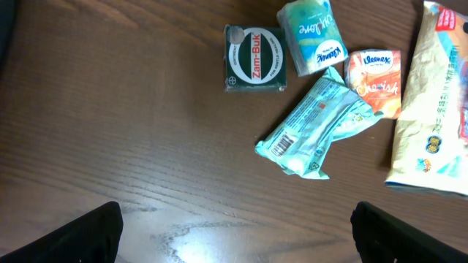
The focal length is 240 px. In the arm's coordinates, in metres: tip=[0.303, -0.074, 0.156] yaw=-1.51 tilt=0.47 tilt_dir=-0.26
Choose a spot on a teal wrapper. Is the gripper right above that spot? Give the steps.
Teal wrapper: pixel (332, 115)
Spot straight below the gripper: (210, 161)
Offset right in the image: about 0.120 m
Offset up in the image: about 0.051 m
Image right, in the arm's axes = (cos(yaw), sin(yaw)) = (cos(-1.51), sin(-1.51)) = (0.061, -0.998)
Image up, in the arm's axes = (-sin(yaw), cos(yaw)) = (0.998, 0.061)
Move = offset right * image right + offset up * image up = 0.120 * (0.061, -0.998) + 0.051 * (0.998, 0.061) = (0.058, -0.117) m
Target = tip + move = (0.303, -0.074) + (0.058, -0.117) = (0.361, -0.191) m
Distance to move = sqrt(0.058^2 + (-0.117)^2) = 0.131 m
Lined up (within 0.02 m)? 0.131 >= 0.02, so no
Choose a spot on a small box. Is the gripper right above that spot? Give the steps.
Small box: pixel (256, 44)
Spot straight below the gripper: (210, 161)
Offset right in the image: about 0.042 m
Offset up in the image: about 0.121 m
Image right, in the arm's axes = (cos(yaw), sin(yaw)) = (cos(-1.51), sin(-1.51)) = (0.061, -0.998)
Image up, in the arm's axes = (-sin(yaw), cos(yaw)) = (0.998, 0.061)
Move = offset right * image right + offset up * image up = 0.042 * (0.061, -0.998) + 0.121 * (0.998, 0.061) = (0.123, -0.035) m
Target = tip + move = (0.303, -0.074) + (0.123, -0.035) = (0.426, -0.109) m
Distance to move = sqrt(0.123^2 + (-0.035)^2) = 0.128 m
Lined up (within 0.02 m)? 0.128 >= 0.02, so no
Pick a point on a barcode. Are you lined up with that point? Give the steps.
Barcode: pixel (287, 142)
Spot straight below the gripper: (210, 161)
Offset right in the image: about 0.077 m
Offset up in the image: about 0.022 m
Image right, in the arm's axes = (cos(yaw), sin(yaw)) = (cos(-1.51), sin(-1.51)) = (0.061, -0.998)
Image up, in the arm's axes = (-sin(yaw), cos(yaw)) = (0.998, 0.061)
Move = offset right * image right + offset up * image up = 0.077 * (0.061, -0.998) + 0.022 * (0.998, 0.061) = (0.027, -0.076) m
Target = tip + move = (0.303, -0.074) + (0.027, -0.076) = (0.330, -0.150) m
Distance to move = sqrt(0.027^2 + (-0.076)^2) = 0.081 m
Lined up (within 0.02 m)? 0.081 >= 0.02, so no
